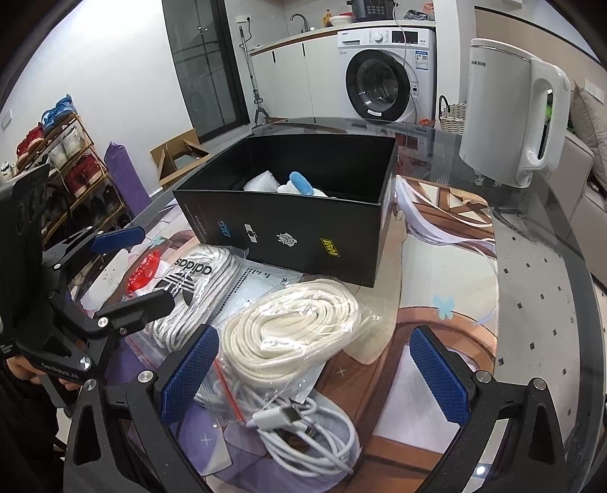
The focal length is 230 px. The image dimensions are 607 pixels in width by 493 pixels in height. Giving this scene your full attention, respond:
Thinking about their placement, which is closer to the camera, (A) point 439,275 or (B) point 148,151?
(A) point 439,275

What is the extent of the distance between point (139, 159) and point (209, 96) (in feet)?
3.645

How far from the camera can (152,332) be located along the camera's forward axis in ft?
0.442

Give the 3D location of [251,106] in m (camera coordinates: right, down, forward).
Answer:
(-0.648, -1.611, 1.938)

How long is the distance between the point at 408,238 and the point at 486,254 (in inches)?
3.16

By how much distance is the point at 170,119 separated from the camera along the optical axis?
1062mm

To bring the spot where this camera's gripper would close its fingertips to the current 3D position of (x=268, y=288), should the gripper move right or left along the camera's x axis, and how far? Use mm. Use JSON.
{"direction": "left", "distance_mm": 36}

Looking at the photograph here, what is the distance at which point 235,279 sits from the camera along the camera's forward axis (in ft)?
0.607

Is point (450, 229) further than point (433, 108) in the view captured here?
No

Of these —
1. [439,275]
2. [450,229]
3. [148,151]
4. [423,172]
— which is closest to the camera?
[439,275]

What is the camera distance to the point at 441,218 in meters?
0.213

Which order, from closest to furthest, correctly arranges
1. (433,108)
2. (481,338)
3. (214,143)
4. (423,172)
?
(481,338) < (423,172) < (433,108) < (214,143)

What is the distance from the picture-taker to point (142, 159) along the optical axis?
1.077 metres

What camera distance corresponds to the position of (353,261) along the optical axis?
0.156 metres

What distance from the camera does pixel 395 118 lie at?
104.1 centimetres

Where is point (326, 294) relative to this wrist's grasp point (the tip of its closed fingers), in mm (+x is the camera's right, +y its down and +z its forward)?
(7, -16, 18)

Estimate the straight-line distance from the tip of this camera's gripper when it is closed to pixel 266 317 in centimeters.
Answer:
3.1

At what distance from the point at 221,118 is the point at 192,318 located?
2.428 m

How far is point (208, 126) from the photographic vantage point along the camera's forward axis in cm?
183.0

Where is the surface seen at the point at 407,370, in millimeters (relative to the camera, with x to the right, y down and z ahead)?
(58, 67, 126)

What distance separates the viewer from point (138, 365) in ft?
0.468

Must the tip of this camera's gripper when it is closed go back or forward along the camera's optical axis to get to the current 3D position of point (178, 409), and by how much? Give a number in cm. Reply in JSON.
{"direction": "back", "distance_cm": 7.0}

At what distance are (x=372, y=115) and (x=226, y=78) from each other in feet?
5.248

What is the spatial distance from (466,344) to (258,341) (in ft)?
0.447

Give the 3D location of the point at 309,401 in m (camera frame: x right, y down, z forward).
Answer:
(-0.003, 0.080, 0.117)

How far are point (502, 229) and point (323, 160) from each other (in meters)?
0.991

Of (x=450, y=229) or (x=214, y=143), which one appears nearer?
(x=450, y=229)
